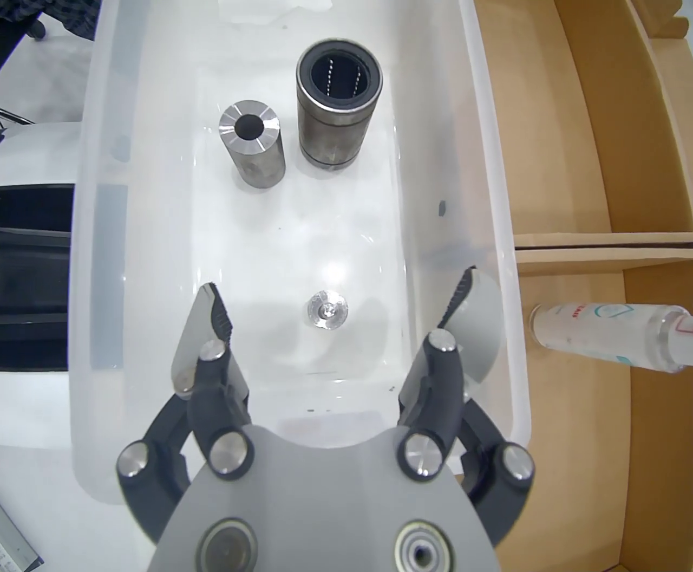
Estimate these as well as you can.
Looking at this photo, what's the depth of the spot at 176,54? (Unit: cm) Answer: 19.0cm.
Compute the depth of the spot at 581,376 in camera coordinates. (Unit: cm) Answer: 21.8cm.
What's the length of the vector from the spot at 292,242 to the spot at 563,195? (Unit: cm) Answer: 25.6cm.
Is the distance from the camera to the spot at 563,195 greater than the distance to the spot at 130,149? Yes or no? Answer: Yes.
